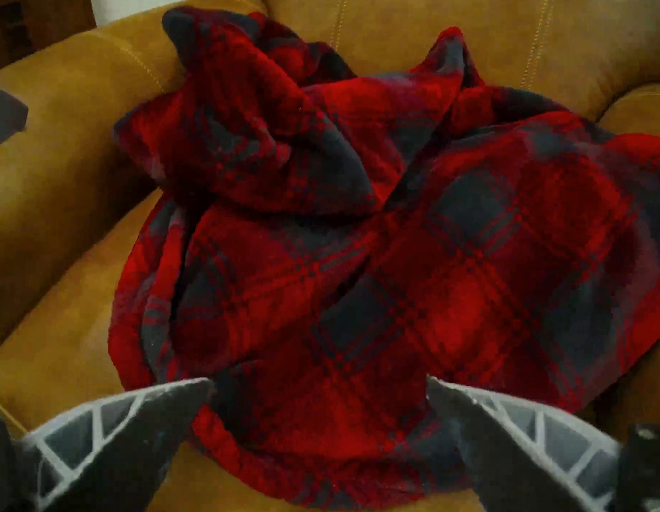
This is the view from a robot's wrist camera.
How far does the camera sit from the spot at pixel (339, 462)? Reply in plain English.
Somewhere near 186mm.
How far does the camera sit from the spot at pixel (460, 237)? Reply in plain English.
Somewhere near 229mm.
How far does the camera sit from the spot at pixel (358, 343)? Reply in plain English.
Somewhere near 208mm.
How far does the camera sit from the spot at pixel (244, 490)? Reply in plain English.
Somewhere near 210mm.
